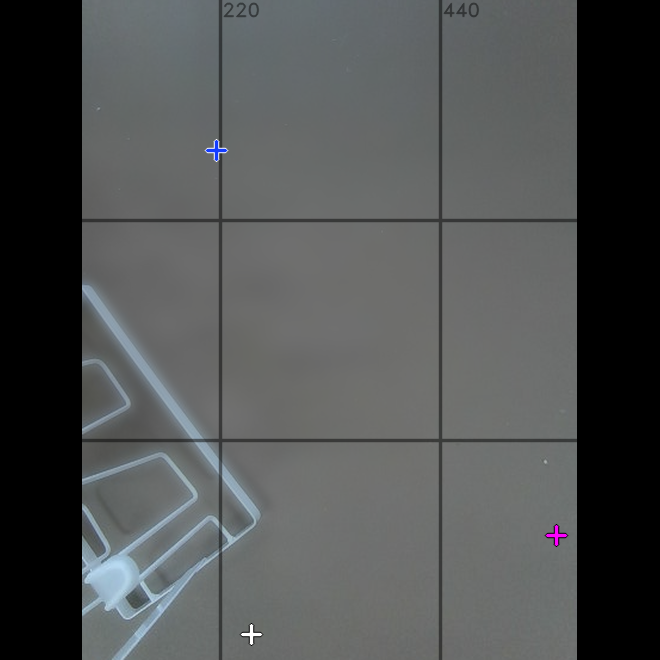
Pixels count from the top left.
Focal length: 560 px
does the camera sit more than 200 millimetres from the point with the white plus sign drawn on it Yes
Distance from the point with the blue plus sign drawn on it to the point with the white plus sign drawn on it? 367 millimetres
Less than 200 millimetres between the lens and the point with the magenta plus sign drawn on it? No
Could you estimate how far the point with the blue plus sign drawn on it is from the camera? 420 millimetres
